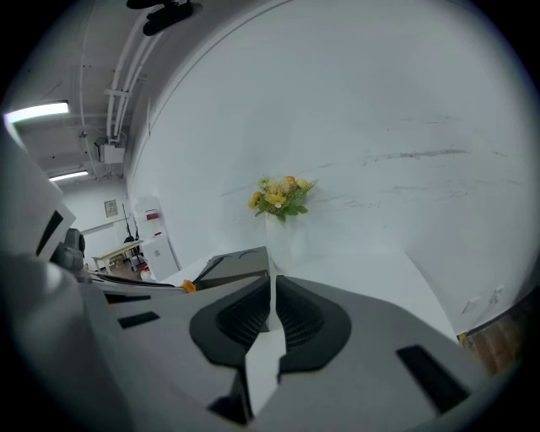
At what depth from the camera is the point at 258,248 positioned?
1.625ft

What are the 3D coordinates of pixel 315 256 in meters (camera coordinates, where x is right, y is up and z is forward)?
(0.148, -0.147, 0.429)

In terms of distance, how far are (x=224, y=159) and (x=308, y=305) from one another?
1.968ft

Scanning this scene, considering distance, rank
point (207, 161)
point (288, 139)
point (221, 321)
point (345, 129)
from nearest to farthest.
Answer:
point (221, 321), point (345, 129), point (288, 139), point (207, 161)

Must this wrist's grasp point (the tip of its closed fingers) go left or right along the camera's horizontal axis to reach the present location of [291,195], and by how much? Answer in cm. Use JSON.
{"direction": "right", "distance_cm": 5.7}

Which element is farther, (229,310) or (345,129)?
(345,129)

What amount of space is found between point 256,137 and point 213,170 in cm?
27.1

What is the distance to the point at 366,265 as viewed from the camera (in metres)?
0.31

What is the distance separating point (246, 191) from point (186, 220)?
590 mm

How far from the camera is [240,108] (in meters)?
0.43

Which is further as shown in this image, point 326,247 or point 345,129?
point 326,247

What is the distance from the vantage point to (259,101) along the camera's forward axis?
0.39m

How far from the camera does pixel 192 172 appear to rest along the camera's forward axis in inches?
25.53

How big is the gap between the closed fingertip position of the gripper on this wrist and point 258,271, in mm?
253

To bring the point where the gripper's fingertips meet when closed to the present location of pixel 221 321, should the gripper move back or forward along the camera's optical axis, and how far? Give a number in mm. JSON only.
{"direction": "back", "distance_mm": 57}

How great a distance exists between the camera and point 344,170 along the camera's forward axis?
33.6 centimetres

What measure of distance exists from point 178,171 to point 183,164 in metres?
0.09

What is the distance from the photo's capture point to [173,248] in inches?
42.47

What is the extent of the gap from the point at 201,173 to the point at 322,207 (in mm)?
618

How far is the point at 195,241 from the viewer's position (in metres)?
0.80

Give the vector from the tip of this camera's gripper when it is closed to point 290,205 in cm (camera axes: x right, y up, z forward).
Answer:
(5.2, 8.0, 23.3)

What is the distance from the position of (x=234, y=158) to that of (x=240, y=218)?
257 millimetres

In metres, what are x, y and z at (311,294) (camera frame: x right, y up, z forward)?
(0.023, -0.049, 0.069)

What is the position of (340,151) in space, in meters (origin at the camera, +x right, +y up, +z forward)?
(0.194, 0.187, 0.327)

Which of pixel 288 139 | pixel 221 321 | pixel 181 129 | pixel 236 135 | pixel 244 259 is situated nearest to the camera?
pixel 221 321

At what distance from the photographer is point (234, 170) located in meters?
0.51
